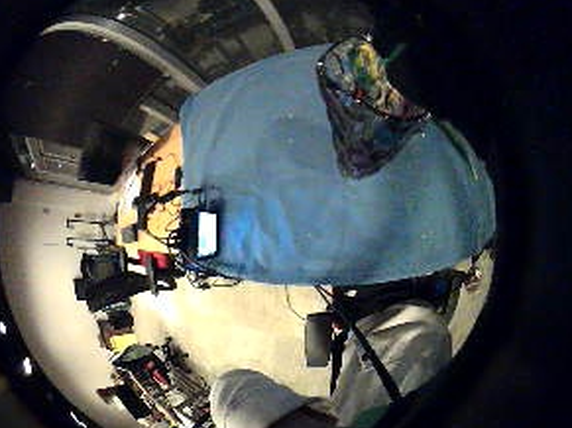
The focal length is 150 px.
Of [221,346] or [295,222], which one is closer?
[295,222]

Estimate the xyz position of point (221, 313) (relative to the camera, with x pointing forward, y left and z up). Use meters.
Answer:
(1.247, 0.600, -1.001)

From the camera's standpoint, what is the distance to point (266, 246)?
1.228 ft

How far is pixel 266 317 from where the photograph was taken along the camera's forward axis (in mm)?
1148

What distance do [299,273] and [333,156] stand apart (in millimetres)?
285

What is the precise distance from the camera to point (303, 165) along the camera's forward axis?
14.35 inches

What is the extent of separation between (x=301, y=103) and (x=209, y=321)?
191.8 centimetres

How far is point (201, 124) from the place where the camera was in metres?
0.464

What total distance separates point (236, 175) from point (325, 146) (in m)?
0.245

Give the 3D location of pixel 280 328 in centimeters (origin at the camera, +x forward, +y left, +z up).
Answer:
(111.2, 0.2, -97.9)

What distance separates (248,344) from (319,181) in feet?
5.296

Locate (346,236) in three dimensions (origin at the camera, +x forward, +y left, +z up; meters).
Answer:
(0.332, -0.135, -0.048)

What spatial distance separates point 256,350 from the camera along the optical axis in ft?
3.699

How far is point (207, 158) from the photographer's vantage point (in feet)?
1.455

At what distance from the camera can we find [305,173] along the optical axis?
1.191 feet

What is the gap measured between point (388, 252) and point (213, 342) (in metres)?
1.943

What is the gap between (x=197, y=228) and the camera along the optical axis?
33.9cm

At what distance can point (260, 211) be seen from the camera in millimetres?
385

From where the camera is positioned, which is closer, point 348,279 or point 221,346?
point 348,279

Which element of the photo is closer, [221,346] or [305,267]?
[305,267]

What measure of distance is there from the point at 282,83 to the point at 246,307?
4.986 ft
